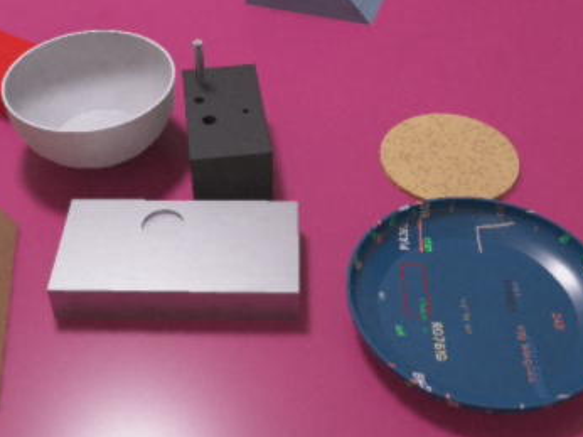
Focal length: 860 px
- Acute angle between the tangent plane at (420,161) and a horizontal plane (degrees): 0
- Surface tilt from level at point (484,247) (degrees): 1
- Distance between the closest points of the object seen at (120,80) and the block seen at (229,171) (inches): 0.2
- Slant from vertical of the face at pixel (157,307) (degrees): 0
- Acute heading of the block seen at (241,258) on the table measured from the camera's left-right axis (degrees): 0
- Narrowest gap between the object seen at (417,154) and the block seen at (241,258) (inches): 2.8
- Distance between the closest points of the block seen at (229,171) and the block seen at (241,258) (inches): 0.4
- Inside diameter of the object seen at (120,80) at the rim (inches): 4.1
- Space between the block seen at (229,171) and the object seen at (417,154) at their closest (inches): 2.9
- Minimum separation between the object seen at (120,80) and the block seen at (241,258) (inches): 1.1
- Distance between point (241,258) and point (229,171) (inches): 2.4
